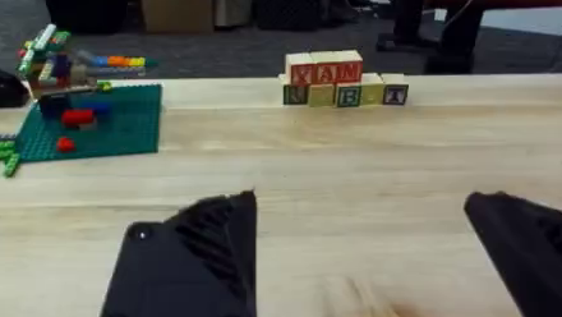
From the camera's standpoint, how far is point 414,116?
0.58 metres

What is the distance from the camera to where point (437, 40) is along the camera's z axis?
3016 millimetres

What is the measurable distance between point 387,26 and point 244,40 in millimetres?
1038

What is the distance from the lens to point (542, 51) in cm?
294.8

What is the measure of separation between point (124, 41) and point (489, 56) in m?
2.32

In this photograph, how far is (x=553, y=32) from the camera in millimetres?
3182

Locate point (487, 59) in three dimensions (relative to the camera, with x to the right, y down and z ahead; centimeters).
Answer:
(121.4, -58.3, 282.8)

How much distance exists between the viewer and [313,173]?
48.7 cm

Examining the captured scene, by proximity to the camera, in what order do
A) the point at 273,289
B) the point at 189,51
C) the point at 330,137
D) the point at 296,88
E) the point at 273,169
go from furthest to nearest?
the point at 189,51, the point at 296,88, the point at 330,137, the point at 273,169, the point at 273,289

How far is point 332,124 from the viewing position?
1.858ft

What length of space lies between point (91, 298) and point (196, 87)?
0.35 metres

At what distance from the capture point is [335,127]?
0.56 m

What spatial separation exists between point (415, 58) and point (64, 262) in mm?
2793

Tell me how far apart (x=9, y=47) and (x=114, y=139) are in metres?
3.04

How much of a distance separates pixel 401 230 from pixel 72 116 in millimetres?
380

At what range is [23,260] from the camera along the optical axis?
37.7 centimetres

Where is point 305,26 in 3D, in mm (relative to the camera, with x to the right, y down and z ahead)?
(169, -912, 3245)

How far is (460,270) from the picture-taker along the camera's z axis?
1.268ft

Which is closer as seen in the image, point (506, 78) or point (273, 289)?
point (273, 289)

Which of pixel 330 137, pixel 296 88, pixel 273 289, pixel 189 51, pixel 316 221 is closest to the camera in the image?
pixel 273 289

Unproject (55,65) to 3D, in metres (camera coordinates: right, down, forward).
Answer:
(-0.267, -0.110, 0.540)

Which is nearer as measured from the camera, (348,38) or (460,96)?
(460,96)

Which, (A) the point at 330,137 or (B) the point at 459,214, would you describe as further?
(A) the point at 330,137
